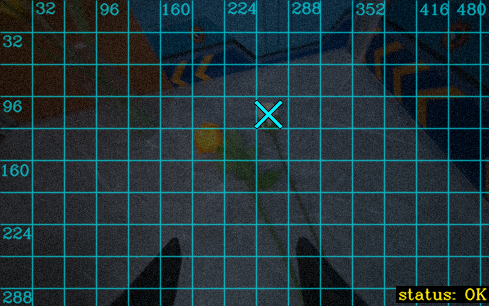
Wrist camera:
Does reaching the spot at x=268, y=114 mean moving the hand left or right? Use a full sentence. Compared with the jaws, the spot at x=268, y=114 is off to the right.
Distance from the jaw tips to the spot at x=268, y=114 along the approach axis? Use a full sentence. Ignoring sideways offset, the spot at x=268, y=114 is ahead of the fingertips along the approach axis by 0.286 metres.
